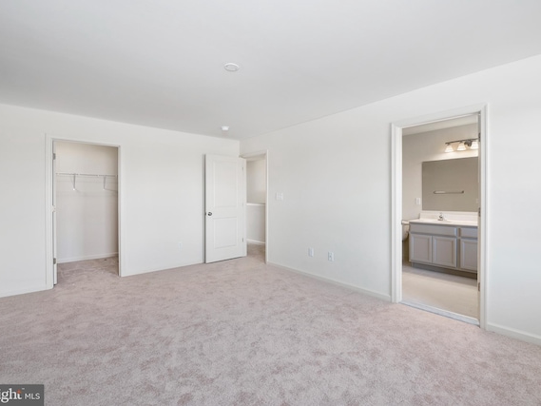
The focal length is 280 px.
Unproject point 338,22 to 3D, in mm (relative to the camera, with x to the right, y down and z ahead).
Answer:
(456, -1210, 1875)

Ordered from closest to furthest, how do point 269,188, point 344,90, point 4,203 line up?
point 344,90
point 4,203
point 269,188

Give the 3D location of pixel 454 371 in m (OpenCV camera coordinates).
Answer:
(1.31, 1.19, 1.95)

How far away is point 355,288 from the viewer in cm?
367

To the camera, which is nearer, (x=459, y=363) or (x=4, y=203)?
(x=459, y=363)

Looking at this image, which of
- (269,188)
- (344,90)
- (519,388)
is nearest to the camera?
(519,388)

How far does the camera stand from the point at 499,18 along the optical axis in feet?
5.86

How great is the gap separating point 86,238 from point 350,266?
5.12 meters

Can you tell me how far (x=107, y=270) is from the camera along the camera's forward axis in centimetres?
487

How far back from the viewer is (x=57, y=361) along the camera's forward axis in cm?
220

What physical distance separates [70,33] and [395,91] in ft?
9.75

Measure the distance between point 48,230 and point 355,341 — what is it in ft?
13.4

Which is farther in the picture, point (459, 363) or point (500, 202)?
point (500, 202)

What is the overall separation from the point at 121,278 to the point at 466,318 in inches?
180

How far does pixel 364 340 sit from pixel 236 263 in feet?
10.4

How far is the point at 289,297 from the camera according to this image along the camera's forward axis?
3461mm

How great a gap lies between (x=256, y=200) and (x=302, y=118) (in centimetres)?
412

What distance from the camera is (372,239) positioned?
348 centimetres

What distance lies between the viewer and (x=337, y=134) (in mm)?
3887

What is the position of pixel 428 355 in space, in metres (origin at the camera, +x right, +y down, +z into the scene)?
(1.24, 1.19, 2.16)

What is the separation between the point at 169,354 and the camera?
227 cm

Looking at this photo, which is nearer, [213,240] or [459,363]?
[459,363]

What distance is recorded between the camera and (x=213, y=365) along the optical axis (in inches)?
83.0
